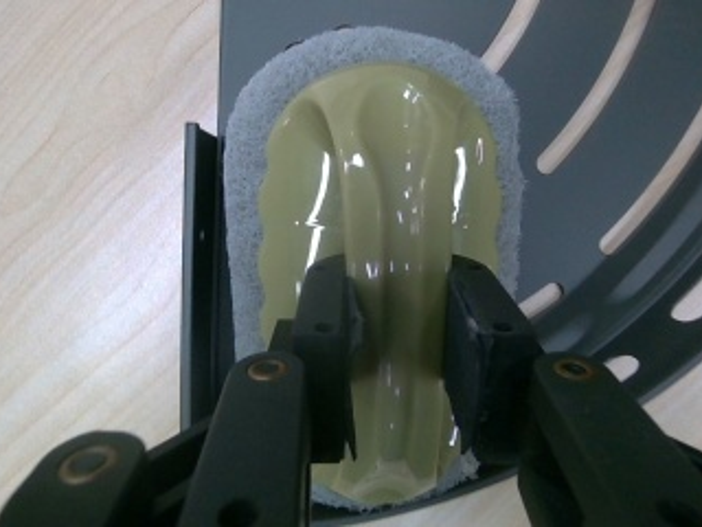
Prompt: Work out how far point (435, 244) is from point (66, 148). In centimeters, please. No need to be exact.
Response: Approximately 14cm.

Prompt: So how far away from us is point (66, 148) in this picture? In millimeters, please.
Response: Approximately 165mm.

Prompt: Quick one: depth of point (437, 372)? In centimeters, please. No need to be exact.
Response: Approximately 10cm.

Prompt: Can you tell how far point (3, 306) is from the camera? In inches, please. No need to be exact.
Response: Approximately 7in.

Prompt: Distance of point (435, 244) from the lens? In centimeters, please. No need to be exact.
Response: Approximately 9cm.

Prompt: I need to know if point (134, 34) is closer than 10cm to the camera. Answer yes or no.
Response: No.

